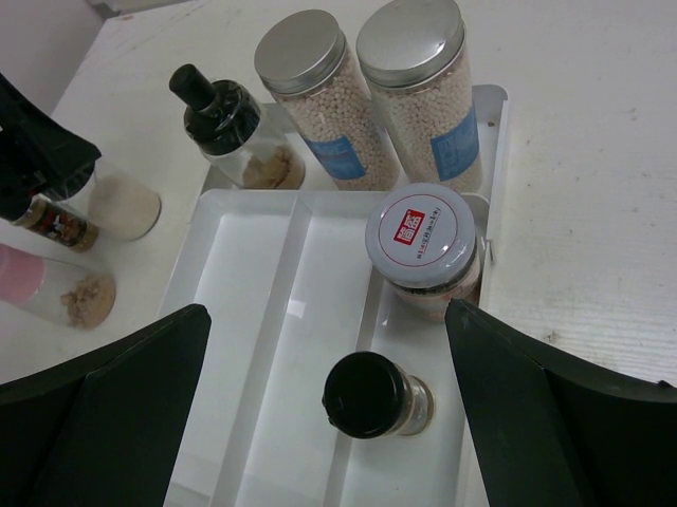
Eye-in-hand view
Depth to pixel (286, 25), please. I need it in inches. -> around 10.3 inches
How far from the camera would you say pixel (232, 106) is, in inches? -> around 12.4 inches
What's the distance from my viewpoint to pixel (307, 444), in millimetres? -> around 305 millimetres
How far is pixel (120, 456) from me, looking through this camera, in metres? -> around 0.090 metres
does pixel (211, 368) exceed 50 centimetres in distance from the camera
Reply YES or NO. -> NO
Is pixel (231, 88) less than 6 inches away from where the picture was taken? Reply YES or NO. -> NO
